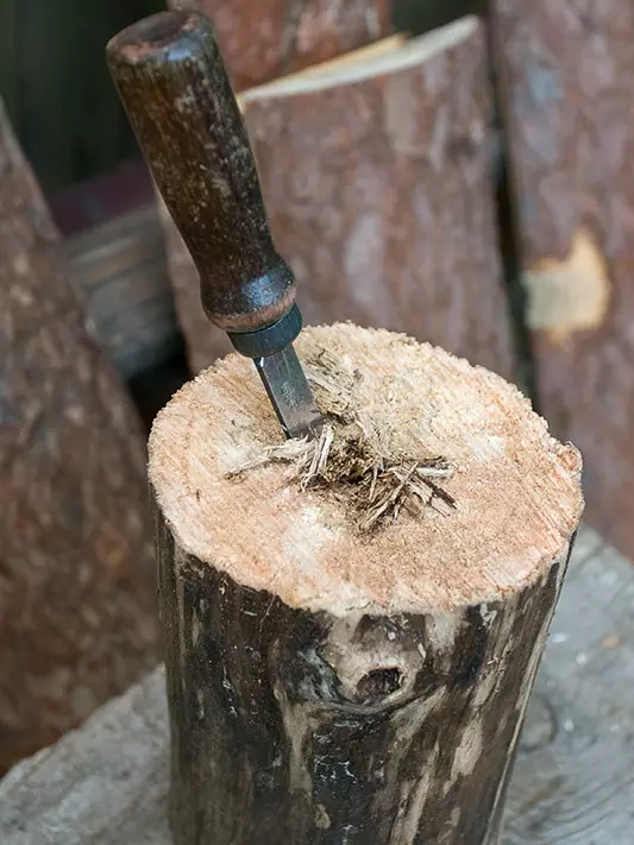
The distance between the lens and the wood chisel is 0.549 m.
Seen from the camera, the point at column 214, row 206 lies at a depth of 0.552 m.
From where the picture was taken, the point at column 614, row 707 is about 0.788 m away.
The depth at the cut log end is 0.626 m.
The wood chisel at pixel column 214, row 196 and the point at column 460, row 467 sit about 0.153 m from each other.
distance from the point at column 214, row 206 to the cut log end at pixel column 393, row 428 is roughly 0.131 m
The point at column 460, row 467 appears at a camera distance of 0.609 m.
